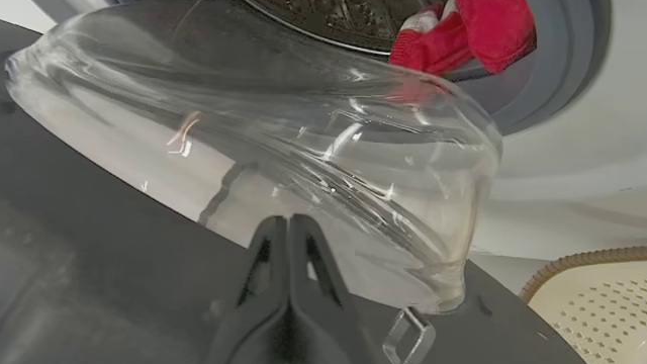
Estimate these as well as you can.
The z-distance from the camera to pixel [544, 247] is 57.5 centimetres.
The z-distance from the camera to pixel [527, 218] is 51.5 centimetres.
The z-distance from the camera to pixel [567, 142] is 35.6 centimetres.
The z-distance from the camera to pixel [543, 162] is 39.5 centimetres.
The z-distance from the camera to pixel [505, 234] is 57.2 centimetres.
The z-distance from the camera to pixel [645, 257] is 43.4 centimetres.
